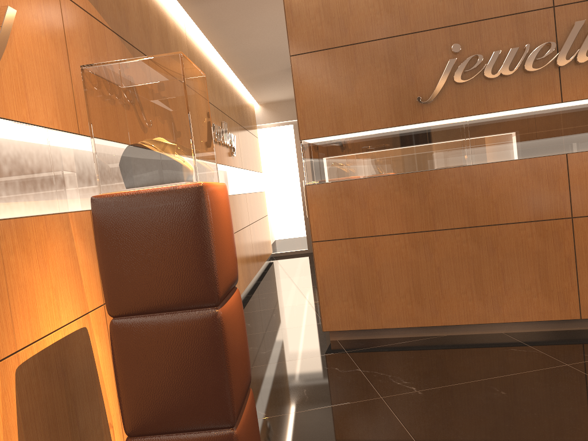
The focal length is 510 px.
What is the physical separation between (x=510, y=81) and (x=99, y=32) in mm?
3092

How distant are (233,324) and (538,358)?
265 centimetres

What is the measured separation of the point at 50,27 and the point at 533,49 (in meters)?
3.48

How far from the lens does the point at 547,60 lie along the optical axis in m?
4.02

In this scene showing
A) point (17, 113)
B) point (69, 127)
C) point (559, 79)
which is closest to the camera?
point (17, 113)

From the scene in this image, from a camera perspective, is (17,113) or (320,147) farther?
(320,147)

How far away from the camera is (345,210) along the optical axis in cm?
451

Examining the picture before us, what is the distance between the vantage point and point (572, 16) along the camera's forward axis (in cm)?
396

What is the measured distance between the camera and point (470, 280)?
4310 millimetres

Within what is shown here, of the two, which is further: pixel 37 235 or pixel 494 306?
pixel 494 306

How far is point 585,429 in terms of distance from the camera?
2661mm

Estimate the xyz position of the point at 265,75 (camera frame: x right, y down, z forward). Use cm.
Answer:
(-46, -236, 828)

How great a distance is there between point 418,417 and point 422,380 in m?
0.54

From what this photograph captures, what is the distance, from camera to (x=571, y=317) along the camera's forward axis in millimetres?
4149

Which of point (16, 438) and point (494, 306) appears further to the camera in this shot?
point (494, 306)

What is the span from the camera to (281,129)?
10986 millimetres

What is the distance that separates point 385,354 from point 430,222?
1172mm

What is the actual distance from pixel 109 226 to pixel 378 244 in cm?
290

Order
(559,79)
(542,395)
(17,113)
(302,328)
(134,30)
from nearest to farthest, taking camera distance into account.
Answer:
(17,113) < (542,395) < (134,30) < (559,79) < (302,328)

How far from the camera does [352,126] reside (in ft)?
14.5

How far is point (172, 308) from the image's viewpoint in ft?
6.50

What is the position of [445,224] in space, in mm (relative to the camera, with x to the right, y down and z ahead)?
(1284, 37, 4321)

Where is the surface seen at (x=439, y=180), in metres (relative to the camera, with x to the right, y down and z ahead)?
(1.23, -0.34, 4.30)
